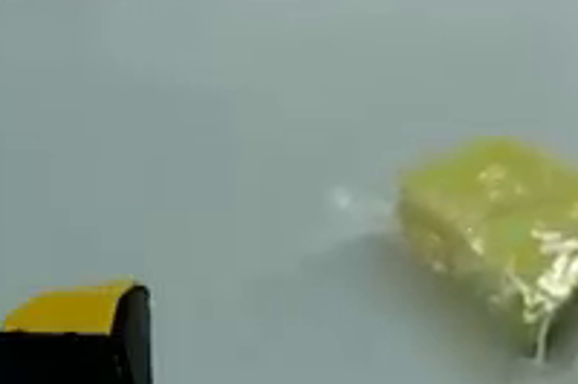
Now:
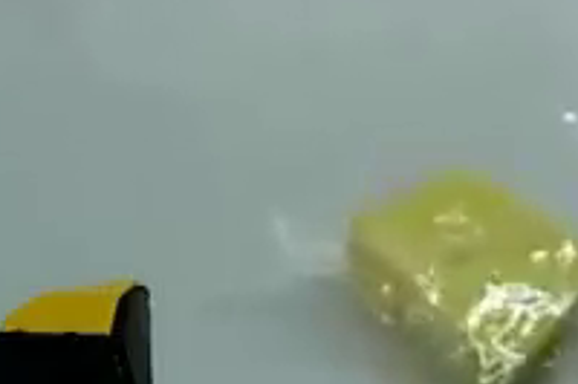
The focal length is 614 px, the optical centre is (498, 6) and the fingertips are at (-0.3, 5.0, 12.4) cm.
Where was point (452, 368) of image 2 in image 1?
[498, 310]
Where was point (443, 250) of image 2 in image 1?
[485, 204]
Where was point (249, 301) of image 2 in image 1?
[297, 265]
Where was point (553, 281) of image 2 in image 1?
out of view
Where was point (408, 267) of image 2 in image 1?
[456, 219]
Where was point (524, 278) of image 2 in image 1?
[562, 228]
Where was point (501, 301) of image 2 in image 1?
[545, 246]
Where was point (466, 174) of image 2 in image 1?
[501, 139]
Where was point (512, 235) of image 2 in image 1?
[549, 190]
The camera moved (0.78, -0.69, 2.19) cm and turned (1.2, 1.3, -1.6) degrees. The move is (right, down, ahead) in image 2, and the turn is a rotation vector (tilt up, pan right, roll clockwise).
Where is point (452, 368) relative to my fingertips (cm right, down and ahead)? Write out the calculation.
In image 1: (498, 310)
Lens distortion: too large to triangulate
Depth ≈ 20.6 cm
Right of the camera ≈ -1.8 cm
Down from the camera ≈ 13.9 cm
Offset = (right, down, depth) − fingertips = (-1.8, 13.9, 20.6) − (-0.3, 5.0, 12.4) = (-1.5, 8.9, 8.2) cm
Between the fingers? no
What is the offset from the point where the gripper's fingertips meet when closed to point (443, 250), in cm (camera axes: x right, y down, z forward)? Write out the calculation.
In image 1: (485, 204)
Lens distortion: too large to triangulate
Depth ≈ 22.8 cm
Right of the camera ≈ -2.2 cm
Down from the camera ≈ 9.6 cm
Offset = (right, down, depth) − fingertips = (-2.2, 9.6, 22.8) − (-0.3, 5.0, 12.4) = (-1.9, 4.6, 10.4) cm
Between the fingers? no
